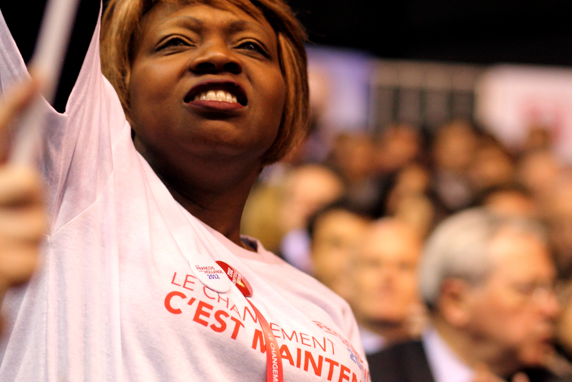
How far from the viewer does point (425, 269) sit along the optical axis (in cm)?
256

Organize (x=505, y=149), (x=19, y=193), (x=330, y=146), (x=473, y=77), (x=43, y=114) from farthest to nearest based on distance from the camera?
(x=473, y=77) > (x=330, y=146) > (x=505, y=149) > (x=43, y=114) > (x=19, y=193)

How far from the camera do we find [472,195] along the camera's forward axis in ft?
12.7

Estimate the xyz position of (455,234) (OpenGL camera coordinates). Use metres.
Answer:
(0.52, -0.13, -2.53)

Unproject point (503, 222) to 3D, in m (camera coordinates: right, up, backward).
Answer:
(0.66, -0.09, -2.53)

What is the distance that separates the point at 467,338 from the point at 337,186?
179cm

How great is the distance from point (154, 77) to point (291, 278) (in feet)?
1.37

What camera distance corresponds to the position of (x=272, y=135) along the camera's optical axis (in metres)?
1.42

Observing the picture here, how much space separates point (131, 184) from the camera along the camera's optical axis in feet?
3.89

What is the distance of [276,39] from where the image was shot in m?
1.51

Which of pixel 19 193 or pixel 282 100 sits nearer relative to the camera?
pixel 19 193

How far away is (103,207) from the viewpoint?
1.14 m

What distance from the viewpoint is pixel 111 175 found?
1157 millimetres

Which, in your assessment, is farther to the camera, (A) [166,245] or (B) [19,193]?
(A) [166,245]

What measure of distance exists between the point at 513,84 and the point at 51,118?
721 centimetres

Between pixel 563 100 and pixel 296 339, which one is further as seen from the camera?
pixel 563 100

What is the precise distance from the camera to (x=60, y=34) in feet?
1.72

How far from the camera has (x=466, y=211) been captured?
293 cm

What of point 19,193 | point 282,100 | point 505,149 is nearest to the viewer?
point 19,193

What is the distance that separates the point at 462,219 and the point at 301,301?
1.31 meters

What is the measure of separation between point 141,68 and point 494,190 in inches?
108

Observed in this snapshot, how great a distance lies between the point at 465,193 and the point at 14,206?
3.83 metres

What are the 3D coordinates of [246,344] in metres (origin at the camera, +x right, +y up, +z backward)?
(-0.06, -0.21, -1.15)
